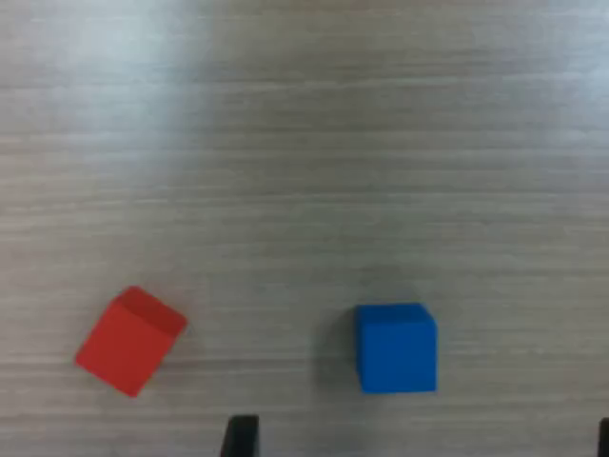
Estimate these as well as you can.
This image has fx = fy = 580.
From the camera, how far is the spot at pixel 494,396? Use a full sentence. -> The range from the camera to the spot at pixel 494,396 is 23.0cm.
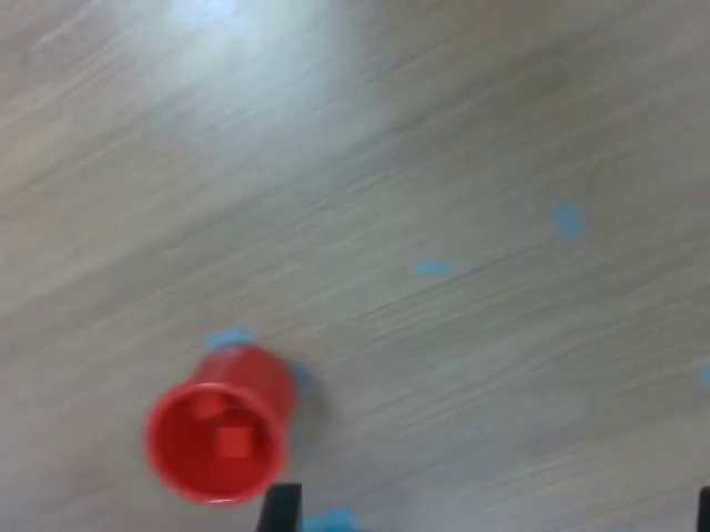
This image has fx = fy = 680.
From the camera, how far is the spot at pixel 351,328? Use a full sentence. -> The range from the camera to the spot at pixel 351,328 is 49.2cm.
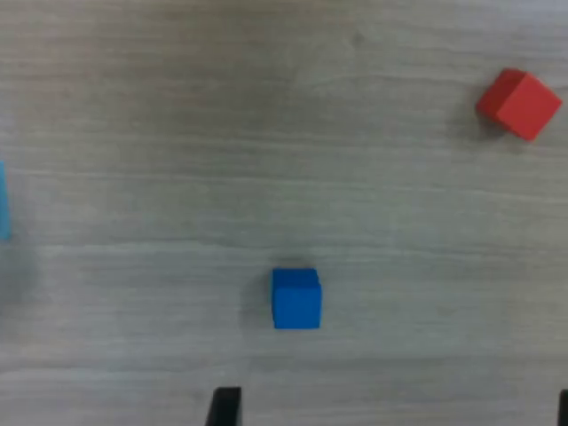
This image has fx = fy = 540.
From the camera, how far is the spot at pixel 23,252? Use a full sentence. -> The range from the camera to the spot at pixel 23,252 is 29.6cm.
